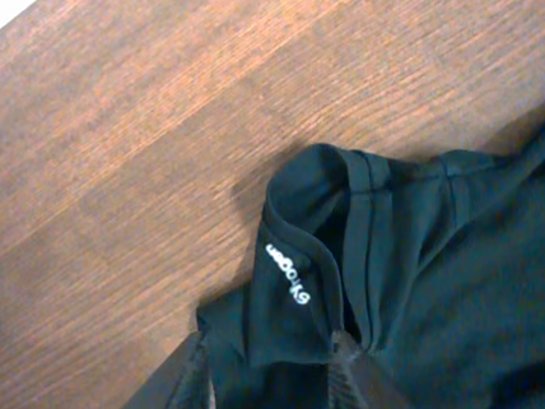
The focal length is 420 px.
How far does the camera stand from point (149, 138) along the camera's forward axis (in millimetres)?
289

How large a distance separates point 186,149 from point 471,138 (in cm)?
18.6

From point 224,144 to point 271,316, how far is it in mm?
117

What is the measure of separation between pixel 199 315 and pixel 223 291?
0.022 metres

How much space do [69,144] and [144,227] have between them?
0.084m

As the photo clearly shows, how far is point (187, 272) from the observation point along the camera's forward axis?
0.279m

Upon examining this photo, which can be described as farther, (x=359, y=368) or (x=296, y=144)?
(x=296, y=144)

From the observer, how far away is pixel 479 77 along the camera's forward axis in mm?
259

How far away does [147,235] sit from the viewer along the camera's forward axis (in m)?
0.285

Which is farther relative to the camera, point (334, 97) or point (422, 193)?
point (334, 97)

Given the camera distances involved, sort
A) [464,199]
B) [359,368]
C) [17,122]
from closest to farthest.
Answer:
[359,368], [464,199], [17,122]

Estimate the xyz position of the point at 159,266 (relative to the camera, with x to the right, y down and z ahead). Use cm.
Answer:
(-7.7, 4.3, 28.2)

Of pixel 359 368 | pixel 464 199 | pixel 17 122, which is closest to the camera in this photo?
pixel 359 368

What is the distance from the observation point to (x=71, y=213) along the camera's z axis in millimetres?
294

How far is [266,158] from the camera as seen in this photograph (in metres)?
0.276

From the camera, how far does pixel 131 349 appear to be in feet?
0.925

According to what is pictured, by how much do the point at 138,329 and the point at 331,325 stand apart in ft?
0.436

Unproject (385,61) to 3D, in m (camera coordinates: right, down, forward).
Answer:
(0.073, -0.093, 0.268)

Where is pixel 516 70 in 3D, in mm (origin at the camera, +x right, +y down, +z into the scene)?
(152, -83, 256)

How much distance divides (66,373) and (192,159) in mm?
174

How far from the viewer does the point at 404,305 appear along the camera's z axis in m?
0.238

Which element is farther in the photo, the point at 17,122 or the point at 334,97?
the point at 17,122

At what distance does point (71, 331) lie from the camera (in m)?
0.289
